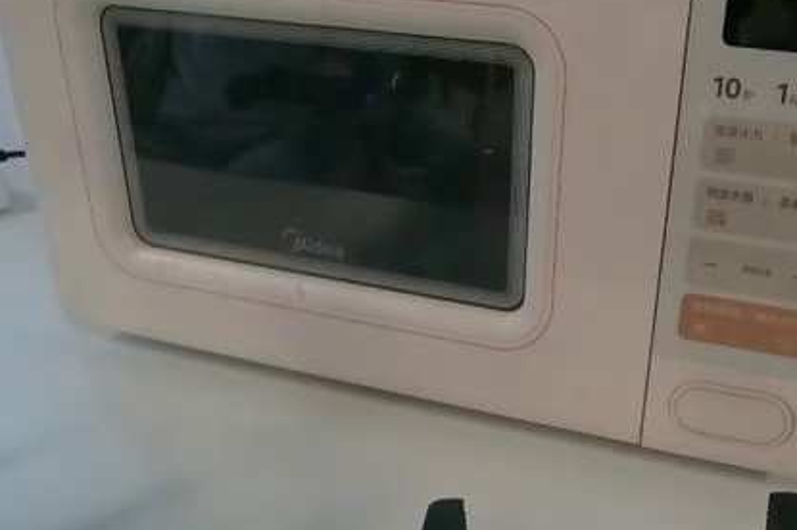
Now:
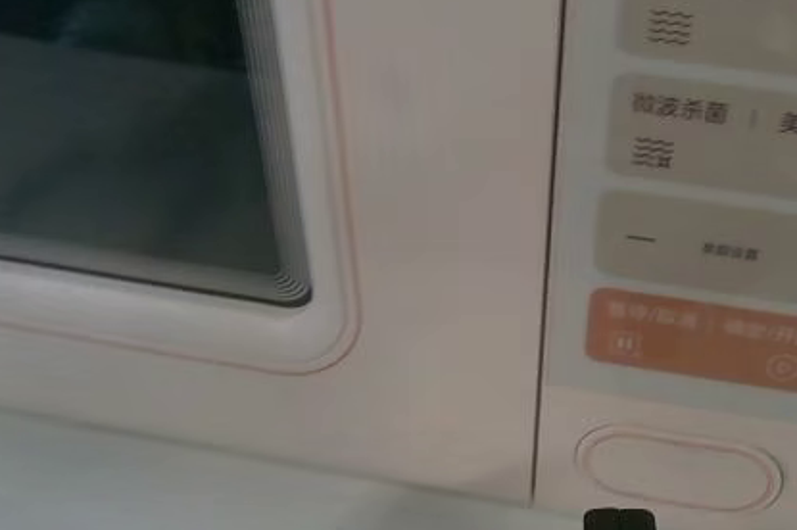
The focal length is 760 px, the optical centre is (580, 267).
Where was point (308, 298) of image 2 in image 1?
[520, 305]
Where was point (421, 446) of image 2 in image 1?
[575, 401]
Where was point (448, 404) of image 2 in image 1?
[595, 370]
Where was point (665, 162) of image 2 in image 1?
[722, 222]
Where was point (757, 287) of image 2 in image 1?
[772, 291]
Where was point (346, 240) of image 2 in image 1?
[551, 266]
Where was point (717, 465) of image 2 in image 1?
[754, 411]
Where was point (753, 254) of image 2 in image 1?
[769, 273]
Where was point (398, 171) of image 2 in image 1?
[585, 227]
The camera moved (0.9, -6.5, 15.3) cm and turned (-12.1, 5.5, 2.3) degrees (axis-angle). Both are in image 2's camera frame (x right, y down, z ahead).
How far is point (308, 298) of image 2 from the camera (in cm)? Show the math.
Match in image 1: (520, 305)
Lens distortion: small
Corrected for the turn = (520, 305) rotated by (12.1, -5.5, -2.3) degrees = (443, 147)
Shift in y = 147 − 298 = -151 px
Pixels from centre = 147 − 267 = -120 px
Depth = (focal length × move down − pixels from centre × move ahead) ÷ shift = (760 × (-6.5) − (-120) × 15.3) ÷ (-151) = (-4940 − (-1836)) ÷ (-151) = -3104 ÷ (-151) = 20.6 cm
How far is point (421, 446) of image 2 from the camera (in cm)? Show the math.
Match in image 1: (575, 401)
Lens distortion: small
Corrected for the turn = (575, 401) rotated by (12.1, -5.5, -2.3) degrees = (504, 241)
Shift in y = 241 − 446 = -205 px
Pixels from centre = 241 − 267 = -26 px
Depth = (focal length × move down − pixels from centre × move ahead) ÷ shift = (760 × (-6.5) − (-26) × 15.3) ÷ (-205) = (-4940 − (-397.8)) ÷ (-205) = -4542.2 ÷ (-205) = 22.2 cm
